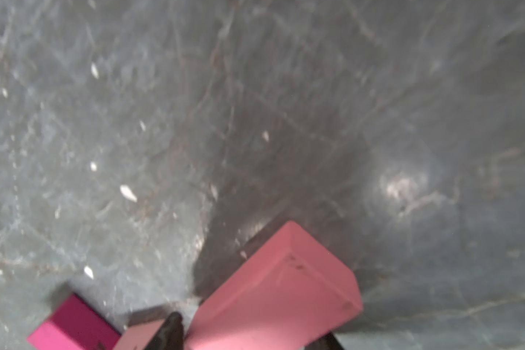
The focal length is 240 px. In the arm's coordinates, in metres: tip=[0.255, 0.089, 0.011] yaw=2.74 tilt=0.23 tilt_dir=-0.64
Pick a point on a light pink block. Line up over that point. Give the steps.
Light pink block: pixel (274, 303)
Spot straight below the gripper: (248, 324)
Offset right in the image ~ 0.010 m
Offset up in the image ~ 0.023 m
Image right, in the arm's axes = (cos(yaw), sin(yaw)) = (cos(2.74), sin(2.74)) = (-0.920, 0.391)
Image up, in the arm's axes = (-sin(yaw), cos(yaw)) = (-0.391, -0.920)
Move = offset right * image right + offset up * image up = 0.010 * (-0.920, 0.391) + 0.023 * (-0.391, -0.920) = (-0.018, -0.017) m
Goal = tip + move = (0.255, 0.089) + (-0.018, -0.017) = (0.237, 0.072) m
Length of the move = sqrt((-0.018)**2 + (-0.017)**2) = 0.025 m
Lined up already (within 0.02 m)? 0.025 >= 0.02, so no
